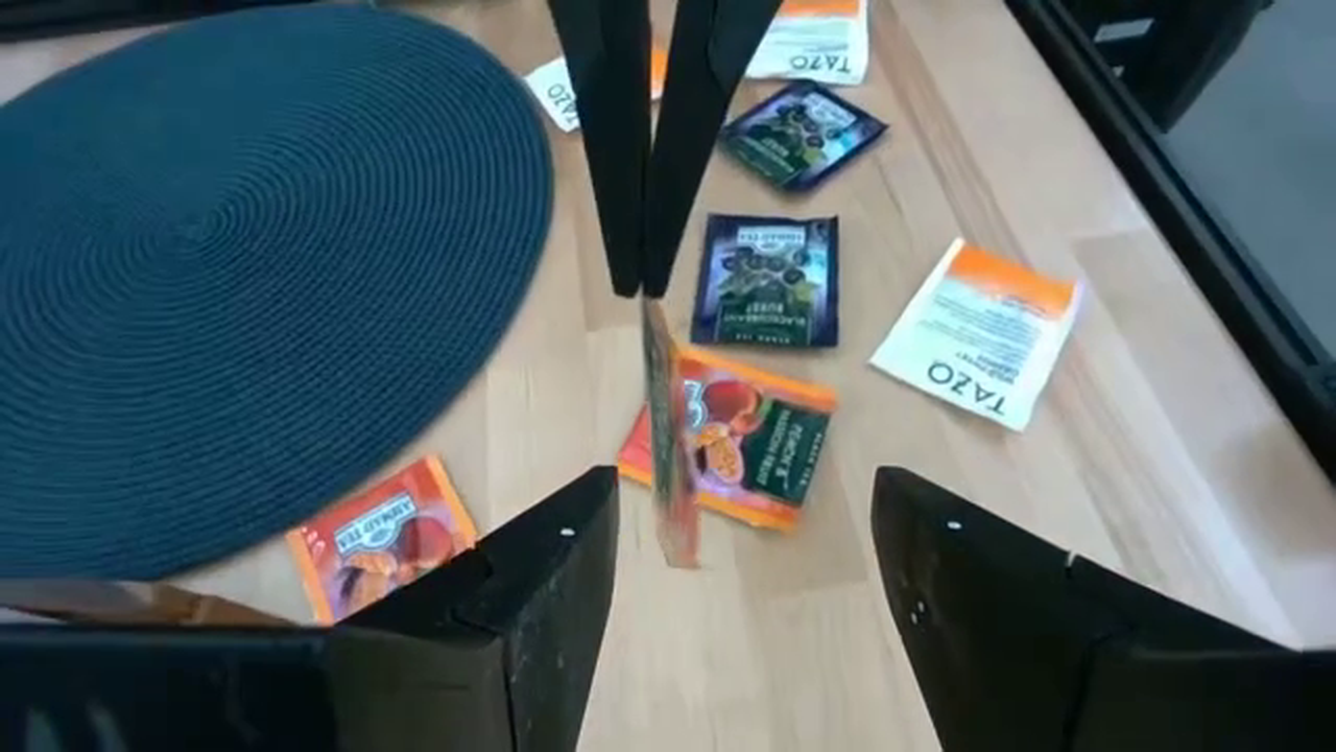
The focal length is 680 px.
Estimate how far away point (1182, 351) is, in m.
0.29
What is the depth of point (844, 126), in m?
0.36
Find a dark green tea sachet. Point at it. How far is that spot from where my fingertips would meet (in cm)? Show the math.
Where the fingertips would meet: at (736, 500), depth ≈ 11.0 cm
Dark green tea sachet: at (767, 291), depth ≈ 31.0 cm
Ahead = object depth - fingertip depth = 31.0 - 11.0 = 20.0 cm
Right of the fingertips ≈ 3.2 cm
Down from the fingertips ≈ -6.0 cm
Total distance = √(ahead² + right² + down²) = √(20.0² + 3.2² + (-6.0)²) = 21.1 cm
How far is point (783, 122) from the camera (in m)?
0.37
